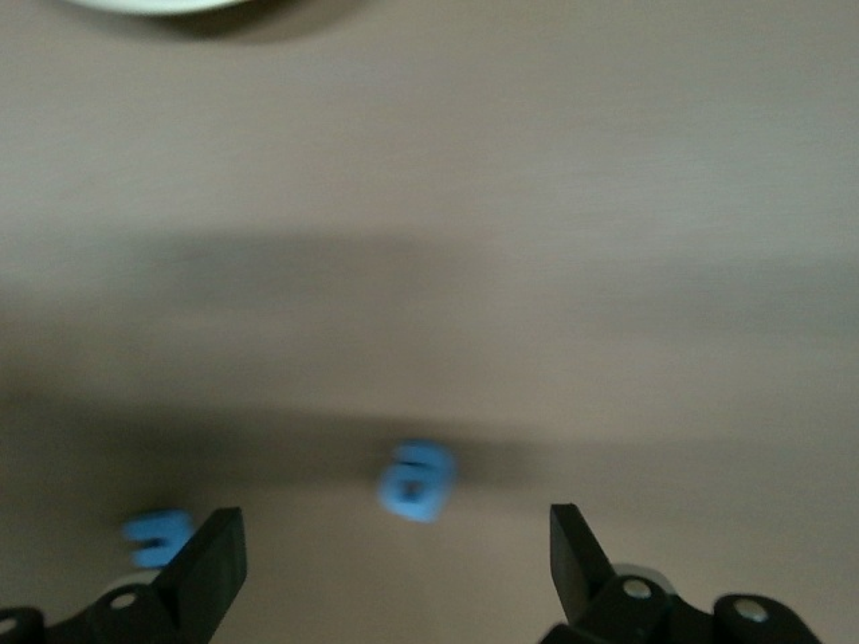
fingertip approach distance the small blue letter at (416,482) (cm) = 6
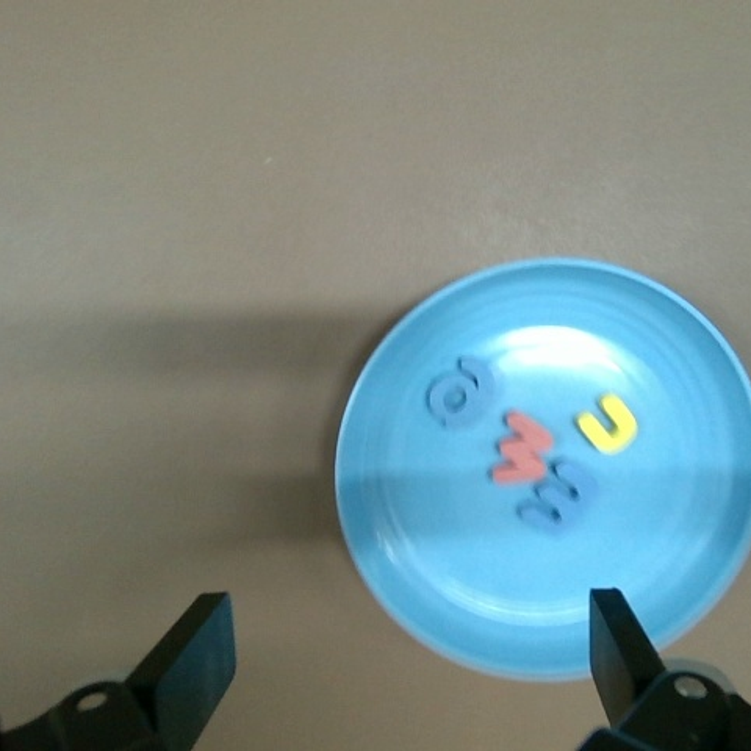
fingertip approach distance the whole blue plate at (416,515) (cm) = 13
